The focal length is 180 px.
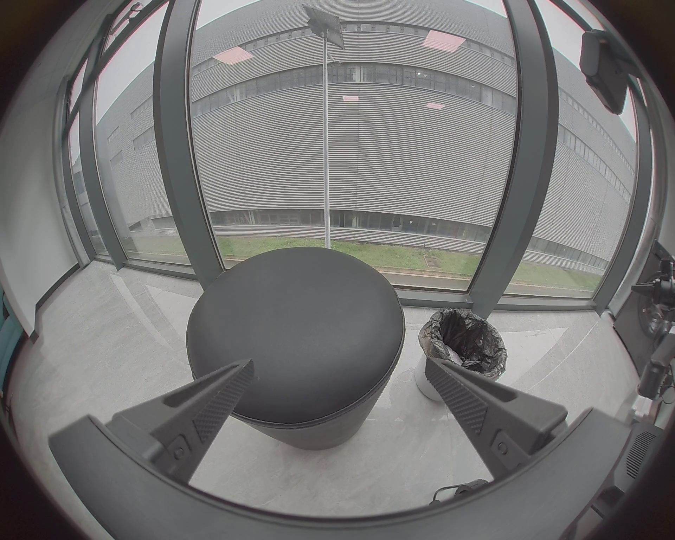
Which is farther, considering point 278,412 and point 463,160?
point 463,160

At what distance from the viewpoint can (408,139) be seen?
21.40 inches

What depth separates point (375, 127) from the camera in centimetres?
54.0

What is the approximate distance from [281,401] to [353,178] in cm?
71.4

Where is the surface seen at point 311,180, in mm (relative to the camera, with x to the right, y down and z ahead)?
(-104, -364, 681)

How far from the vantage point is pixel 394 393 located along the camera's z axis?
1.688ft

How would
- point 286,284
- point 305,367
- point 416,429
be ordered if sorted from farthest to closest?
1. point 416,429
2. point 286,284
3. point 305,367

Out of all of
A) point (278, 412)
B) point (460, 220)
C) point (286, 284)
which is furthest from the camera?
point (460, 220)

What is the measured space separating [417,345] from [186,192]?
48.57 inches

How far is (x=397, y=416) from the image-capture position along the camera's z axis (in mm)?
450

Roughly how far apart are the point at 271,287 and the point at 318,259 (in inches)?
4.01

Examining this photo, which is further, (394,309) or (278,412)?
(394,309)

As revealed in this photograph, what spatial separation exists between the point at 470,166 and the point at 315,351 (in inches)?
31.98

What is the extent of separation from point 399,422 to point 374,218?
29.19 inches

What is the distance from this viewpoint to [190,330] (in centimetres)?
19.2

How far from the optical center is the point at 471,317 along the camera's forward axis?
0.473m

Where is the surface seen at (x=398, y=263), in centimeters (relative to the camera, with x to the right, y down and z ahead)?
(28.7, -3.7, 83.5)

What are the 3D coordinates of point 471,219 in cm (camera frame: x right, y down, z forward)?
(57.8, -22.0, 66.0)

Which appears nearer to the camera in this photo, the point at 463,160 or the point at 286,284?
the point at 286,284

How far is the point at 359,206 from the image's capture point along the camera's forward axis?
71.7 cm

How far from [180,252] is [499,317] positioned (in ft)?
6.469

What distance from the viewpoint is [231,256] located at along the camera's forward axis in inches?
37.48

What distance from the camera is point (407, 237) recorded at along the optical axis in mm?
758
